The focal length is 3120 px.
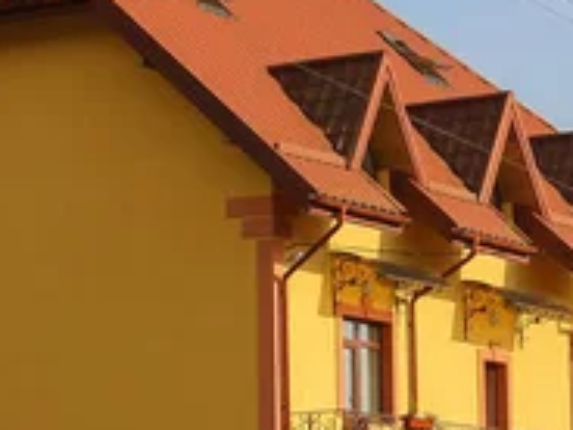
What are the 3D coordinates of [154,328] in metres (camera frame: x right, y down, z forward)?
(-1.47, 1.26, 34.79)

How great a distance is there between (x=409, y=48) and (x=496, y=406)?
6.76 metres

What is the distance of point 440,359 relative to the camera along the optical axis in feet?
125

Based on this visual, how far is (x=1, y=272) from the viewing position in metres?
35.8

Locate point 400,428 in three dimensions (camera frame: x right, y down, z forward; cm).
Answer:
(130, 243, 3569)

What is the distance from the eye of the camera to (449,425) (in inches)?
1482

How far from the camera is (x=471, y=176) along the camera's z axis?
125 feet

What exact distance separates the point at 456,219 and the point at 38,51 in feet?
17.0

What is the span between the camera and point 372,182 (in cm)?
3572

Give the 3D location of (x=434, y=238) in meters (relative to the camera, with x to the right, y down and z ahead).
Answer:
(1.75, 0.28, 37.06)

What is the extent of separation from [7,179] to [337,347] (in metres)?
4.27

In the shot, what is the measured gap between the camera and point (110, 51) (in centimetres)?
3537

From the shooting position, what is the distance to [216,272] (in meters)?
34.5

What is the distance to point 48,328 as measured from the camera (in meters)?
35.4

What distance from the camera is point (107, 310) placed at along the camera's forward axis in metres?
35.1

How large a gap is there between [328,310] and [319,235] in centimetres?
96

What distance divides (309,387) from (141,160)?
125 inches

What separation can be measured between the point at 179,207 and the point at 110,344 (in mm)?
1723
